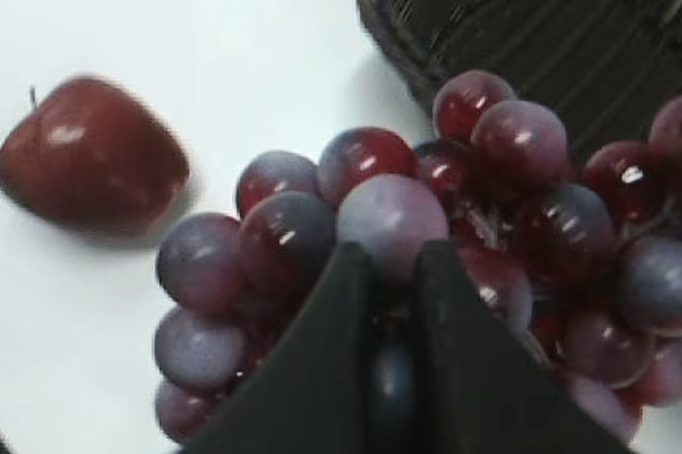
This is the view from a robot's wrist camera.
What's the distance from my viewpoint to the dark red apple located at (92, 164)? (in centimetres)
35.6
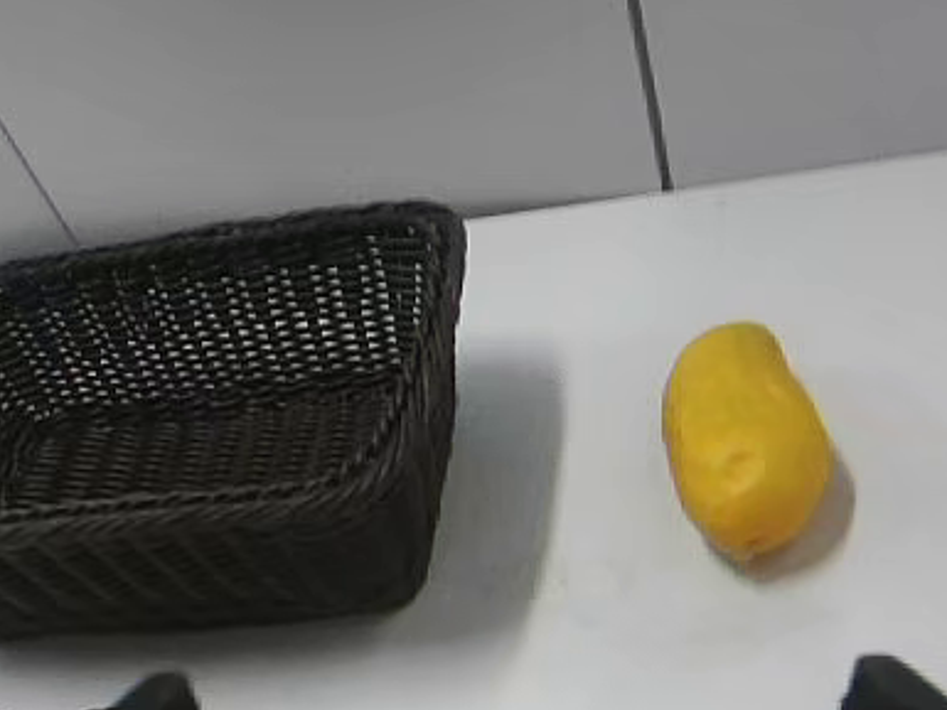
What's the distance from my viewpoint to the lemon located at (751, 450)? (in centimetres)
44.2
